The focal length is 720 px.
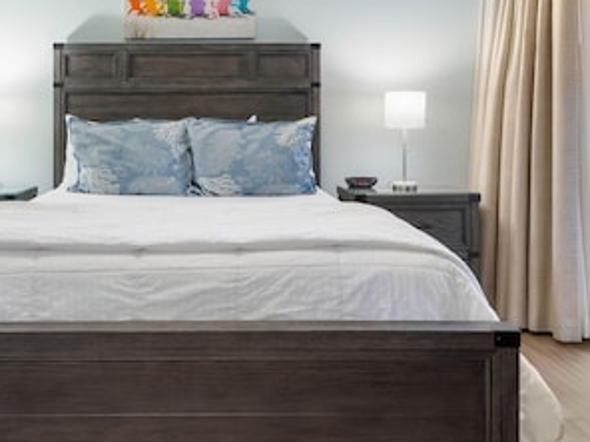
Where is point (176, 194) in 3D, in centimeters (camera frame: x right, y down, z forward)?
(-56, -13, 334)

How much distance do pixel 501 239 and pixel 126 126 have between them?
211 centimetres

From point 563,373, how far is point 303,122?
63.4 inches

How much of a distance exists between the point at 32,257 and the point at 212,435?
2.08 feet

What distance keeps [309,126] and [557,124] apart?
120 centimetres

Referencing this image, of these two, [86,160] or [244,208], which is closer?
[244,208]

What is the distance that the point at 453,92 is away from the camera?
4.48 metres

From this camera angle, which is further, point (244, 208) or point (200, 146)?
point (200, 146)

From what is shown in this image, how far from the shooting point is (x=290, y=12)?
426 cm

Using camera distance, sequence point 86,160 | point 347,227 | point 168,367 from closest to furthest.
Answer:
point 168,367, point 347,227, point 86,160

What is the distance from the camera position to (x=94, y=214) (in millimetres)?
2553

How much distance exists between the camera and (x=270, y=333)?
1679 mm

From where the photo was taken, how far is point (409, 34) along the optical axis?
4.39m

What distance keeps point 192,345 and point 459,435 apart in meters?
0.64

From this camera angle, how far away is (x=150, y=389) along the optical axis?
1650mm

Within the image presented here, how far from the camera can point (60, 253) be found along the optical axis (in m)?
1.84

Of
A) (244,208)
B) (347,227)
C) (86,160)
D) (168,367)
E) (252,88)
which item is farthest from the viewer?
(252,88)

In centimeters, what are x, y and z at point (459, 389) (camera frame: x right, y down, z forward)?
(36, 38, 177)

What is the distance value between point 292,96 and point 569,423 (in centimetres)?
216

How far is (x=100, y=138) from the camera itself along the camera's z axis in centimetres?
339

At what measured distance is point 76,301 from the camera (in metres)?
1.74

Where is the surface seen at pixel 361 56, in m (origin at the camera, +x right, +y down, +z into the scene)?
(0.39, -0.99, 4.36)
